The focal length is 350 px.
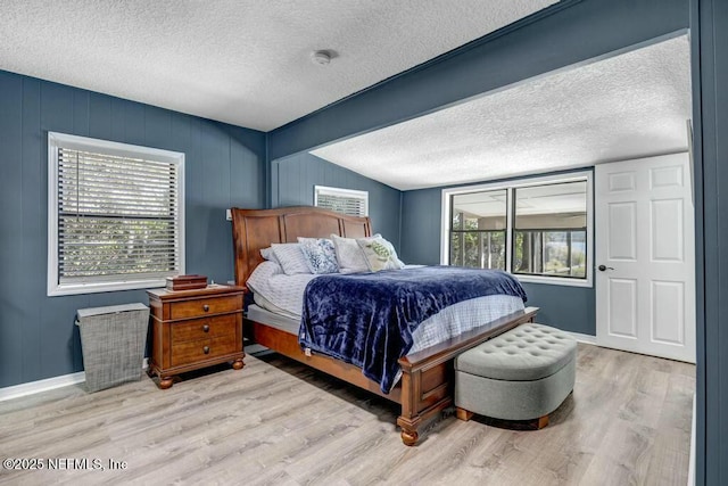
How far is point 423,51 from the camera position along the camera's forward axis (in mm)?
2473

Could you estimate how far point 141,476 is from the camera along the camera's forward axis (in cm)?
183

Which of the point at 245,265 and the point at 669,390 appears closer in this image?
the point at 669,390

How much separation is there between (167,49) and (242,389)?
2616 millimetres

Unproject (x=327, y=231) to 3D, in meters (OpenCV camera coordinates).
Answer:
(-0.49, -0.15, 4.64)

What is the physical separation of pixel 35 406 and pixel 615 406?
429 cm

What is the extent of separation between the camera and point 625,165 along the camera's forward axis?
13.0ft

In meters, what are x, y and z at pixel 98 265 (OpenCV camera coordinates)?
(-2.39, 0.21, 3.19)

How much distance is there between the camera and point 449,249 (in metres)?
5.84

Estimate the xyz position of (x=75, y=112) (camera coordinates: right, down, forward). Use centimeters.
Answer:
(-250, -113, 306)

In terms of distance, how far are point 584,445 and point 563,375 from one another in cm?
48

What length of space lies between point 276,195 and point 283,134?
73 cm

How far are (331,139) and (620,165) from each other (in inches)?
129

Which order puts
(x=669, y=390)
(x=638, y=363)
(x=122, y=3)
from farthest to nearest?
(x=638, y=363), (x=669, y=390), (x=122, y=3)

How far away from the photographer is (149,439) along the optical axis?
7.11ft

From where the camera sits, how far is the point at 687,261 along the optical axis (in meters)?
3.60

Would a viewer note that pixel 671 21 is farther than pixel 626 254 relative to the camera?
No

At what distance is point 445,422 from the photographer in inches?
95.5

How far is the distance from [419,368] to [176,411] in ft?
5.79

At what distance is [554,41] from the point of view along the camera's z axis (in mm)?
2023

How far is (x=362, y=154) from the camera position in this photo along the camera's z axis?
462 centimetres

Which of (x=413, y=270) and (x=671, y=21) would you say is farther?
(x=413, y=270)

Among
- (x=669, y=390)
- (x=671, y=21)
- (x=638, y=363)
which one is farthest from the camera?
(x=638, y=363)
